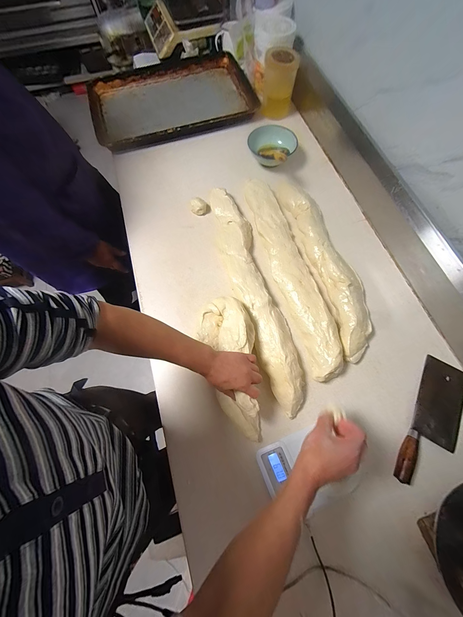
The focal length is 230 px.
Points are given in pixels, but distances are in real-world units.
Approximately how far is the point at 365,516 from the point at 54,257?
39.65 inches

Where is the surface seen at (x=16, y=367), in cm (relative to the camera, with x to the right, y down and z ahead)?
(-21.8, 6.0, 23.8)

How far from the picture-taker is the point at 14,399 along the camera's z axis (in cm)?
19.9

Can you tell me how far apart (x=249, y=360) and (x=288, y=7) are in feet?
3.930

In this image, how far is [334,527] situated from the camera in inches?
19.51

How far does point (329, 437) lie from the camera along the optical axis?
35.8 cm

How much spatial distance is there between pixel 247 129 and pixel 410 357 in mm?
937

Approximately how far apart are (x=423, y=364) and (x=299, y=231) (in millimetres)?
483

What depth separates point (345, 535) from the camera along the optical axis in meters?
0.484

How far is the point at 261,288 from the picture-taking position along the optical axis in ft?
1.999

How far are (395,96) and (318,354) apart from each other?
2.285 ft

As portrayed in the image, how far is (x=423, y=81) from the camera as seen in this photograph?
1.788 feet

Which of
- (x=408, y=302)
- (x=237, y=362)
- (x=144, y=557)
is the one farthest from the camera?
(x=144, y=557)

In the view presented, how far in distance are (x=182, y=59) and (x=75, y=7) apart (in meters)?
1.615

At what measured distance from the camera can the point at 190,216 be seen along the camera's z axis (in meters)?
0.753

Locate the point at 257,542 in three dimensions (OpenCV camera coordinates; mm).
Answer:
(32, 284, 283)

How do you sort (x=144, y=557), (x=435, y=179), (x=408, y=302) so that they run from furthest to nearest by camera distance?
(x=144, y=557) > (x=408, y=302) > (x=435, y=179)

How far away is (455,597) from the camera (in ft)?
1.278

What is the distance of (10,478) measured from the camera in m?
0.166

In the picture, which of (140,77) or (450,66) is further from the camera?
(140,77)

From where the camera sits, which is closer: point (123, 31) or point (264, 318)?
point (264, 318)

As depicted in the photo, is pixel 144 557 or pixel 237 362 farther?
pixel 144 557

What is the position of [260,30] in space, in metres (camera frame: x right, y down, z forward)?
(0.101, -0.960, 0.807)
